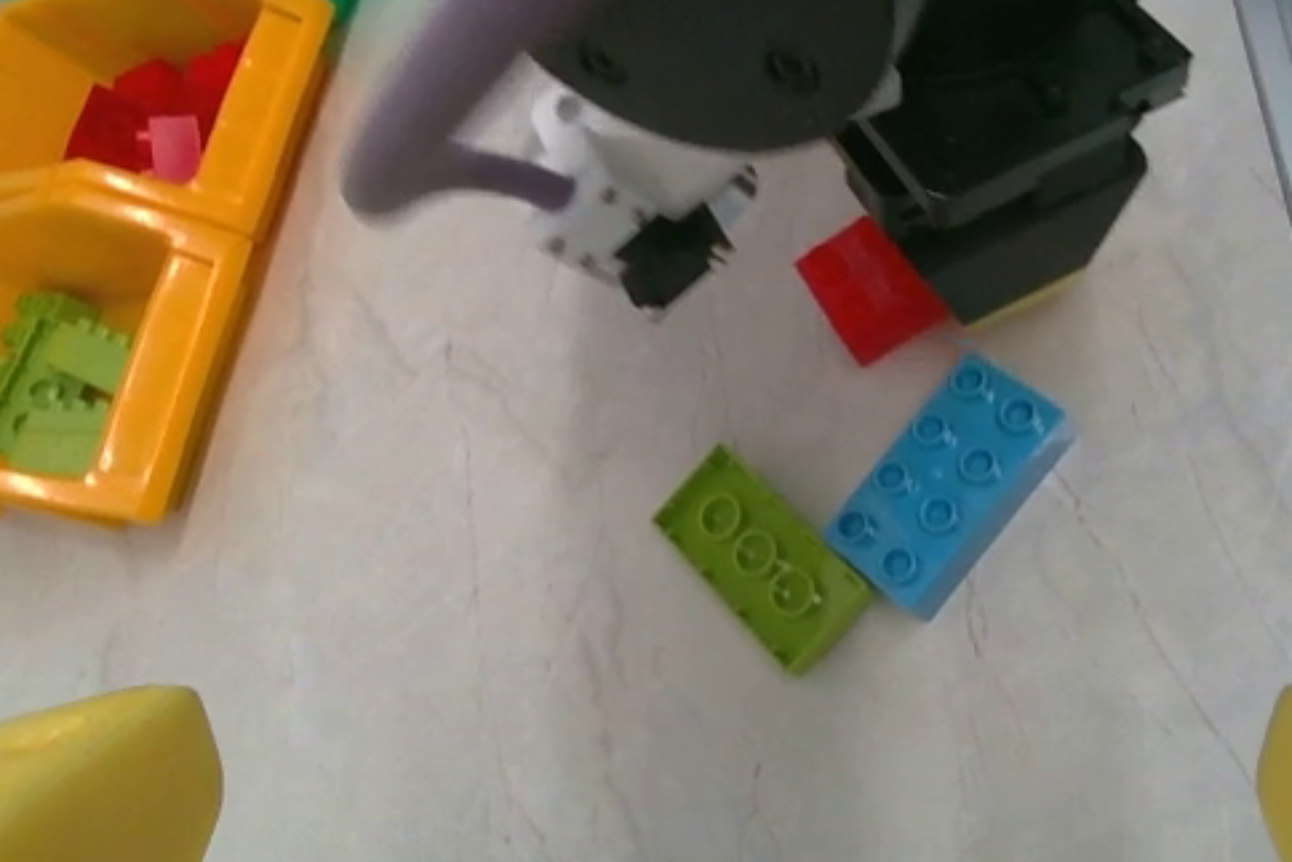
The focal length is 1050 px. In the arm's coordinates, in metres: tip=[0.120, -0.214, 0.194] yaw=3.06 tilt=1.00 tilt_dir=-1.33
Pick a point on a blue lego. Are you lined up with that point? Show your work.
Blue lego: pixel (986, 439)
Where the gripper would land if lowered vertically: (1085, 820)
Offset right in the image: about -0.007 m
Offset up in the image: about 0.089 m
Image right, in the arm's axes = (cos(yaw), sin(yaw)) = (cos(3.06), sin(3.06)) = (-0.997, 0.082)
Image up, in the arm's axes = (-sin(yaw), cos(yaw)) = (-0.082, -0.997)
Move = offset right * image right + offset up * image up = -0.007 * (-0.997, 0.082) + 0.089 * (-0.082, -0.997) = (0.000, -0.089) m
Goal = tip + move = (0.120, -0.214) + (0.000, -0.089) = (0.120, -0.303) m
Length of the move = sqrt(0.000^2 + (-0.089)^2) = 0.089 m
Lined up (within 0.02 m)? 0.089 >= 0.02, so no
